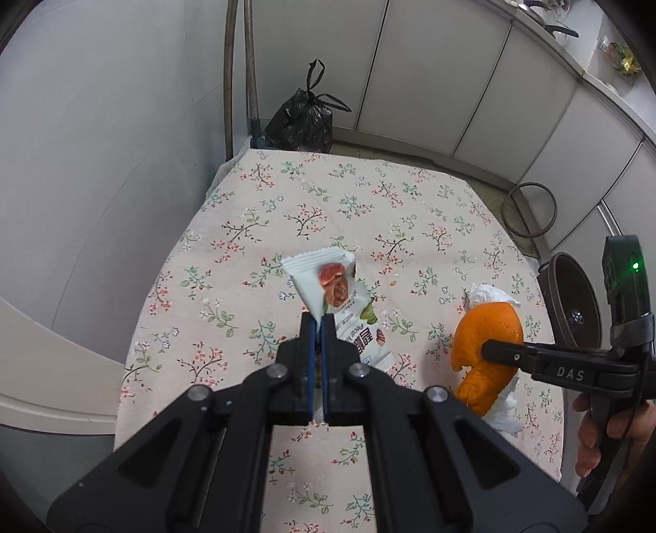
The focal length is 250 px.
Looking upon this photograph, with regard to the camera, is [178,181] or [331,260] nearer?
[331,260]

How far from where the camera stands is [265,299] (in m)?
0.26

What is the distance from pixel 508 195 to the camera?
81.4cm

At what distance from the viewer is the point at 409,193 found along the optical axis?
1.269ft

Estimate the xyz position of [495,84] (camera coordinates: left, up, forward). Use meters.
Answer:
(-0.603, 0.586, 0.525)

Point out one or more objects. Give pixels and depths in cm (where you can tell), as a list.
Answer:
- peel (487,328): 17.8 cm
- flowered tablecloth (369,197): 36.2 cm
- ring (529,209)
- brown bin (574,299)
- white snack wrapper (328,287): 12.5 cm
- tied black rubbish bag (301,121): 61.5 cm

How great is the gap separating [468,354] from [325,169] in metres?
0.32

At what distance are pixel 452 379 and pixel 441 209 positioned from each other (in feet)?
0.89

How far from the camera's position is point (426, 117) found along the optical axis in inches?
28.13

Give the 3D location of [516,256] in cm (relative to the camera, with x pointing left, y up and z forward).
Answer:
(-36.9, 0.5, 35.5)

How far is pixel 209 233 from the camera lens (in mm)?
295

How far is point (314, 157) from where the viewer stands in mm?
389

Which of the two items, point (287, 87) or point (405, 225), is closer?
point (405, 225)

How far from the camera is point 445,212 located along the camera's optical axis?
378 millimetres

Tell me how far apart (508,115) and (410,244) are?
2.666 feet

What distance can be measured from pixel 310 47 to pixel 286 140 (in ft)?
1.05

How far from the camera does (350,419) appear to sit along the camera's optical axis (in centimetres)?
6.7

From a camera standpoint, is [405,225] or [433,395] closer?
[433,395]
